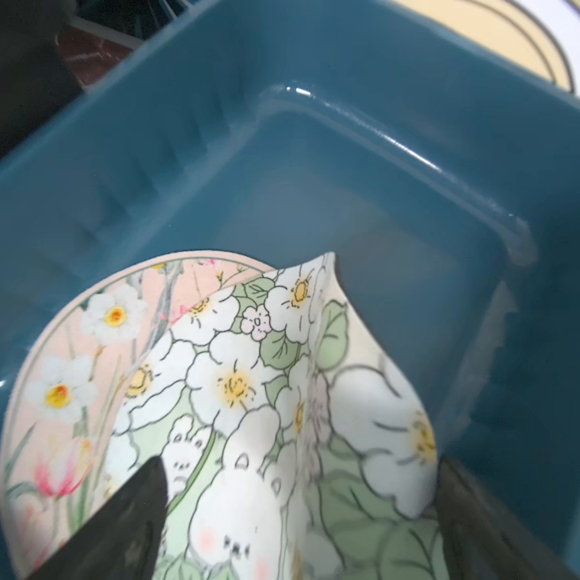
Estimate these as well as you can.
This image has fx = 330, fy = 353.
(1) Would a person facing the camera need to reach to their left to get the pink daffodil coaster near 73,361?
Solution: no
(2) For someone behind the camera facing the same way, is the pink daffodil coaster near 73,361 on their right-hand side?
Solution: no
